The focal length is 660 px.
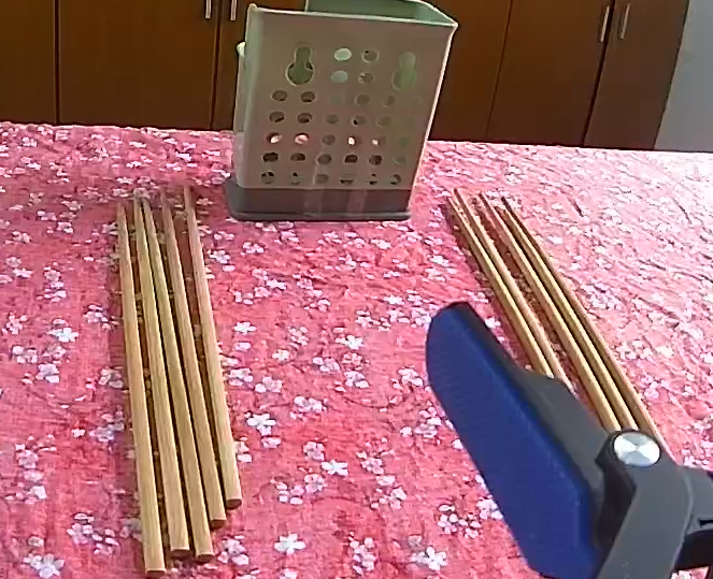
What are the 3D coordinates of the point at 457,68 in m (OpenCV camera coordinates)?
(0.292, -0.574, 1.713)

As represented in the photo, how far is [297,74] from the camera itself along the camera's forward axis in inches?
15.16

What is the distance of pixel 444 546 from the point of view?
263 millimetres

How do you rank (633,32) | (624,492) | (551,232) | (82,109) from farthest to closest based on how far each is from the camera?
(633,32) > (82,109) > (551,232) > (624,492)

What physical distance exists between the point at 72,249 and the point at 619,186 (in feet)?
1.621

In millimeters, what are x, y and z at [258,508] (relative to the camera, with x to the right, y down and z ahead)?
(-35, 91, 261)

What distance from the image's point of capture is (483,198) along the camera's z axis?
51.9cm

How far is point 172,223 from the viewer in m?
0.411

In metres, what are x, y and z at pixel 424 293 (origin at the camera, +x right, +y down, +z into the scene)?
(0.042, 0.004, 0.407)

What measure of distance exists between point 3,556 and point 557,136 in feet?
6.581

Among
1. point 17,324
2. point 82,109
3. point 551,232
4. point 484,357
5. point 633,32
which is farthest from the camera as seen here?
point 633,32

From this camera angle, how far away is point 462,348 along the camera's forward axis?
0.365ft

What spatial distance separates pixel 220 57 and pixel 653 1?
1377mm

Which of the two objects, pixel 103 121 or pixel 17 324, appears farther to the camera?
pixel 103 121

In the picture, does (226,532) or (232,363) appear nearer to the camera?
(226,532)

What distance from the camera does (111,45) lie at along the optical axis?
136.4 cm

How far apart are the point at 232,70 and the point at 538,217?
3.865 ft

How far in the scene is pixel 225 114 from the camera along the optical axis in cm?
156.8

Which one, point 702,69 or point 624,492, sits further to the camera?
point 702,69

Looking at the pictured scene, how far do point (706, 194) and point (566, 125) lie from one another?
1.422 meters

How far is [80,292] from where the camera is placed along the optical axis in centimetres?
34.1

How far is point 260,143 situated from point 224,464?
218 millimetres

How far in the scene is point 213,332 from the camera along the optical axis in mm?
335
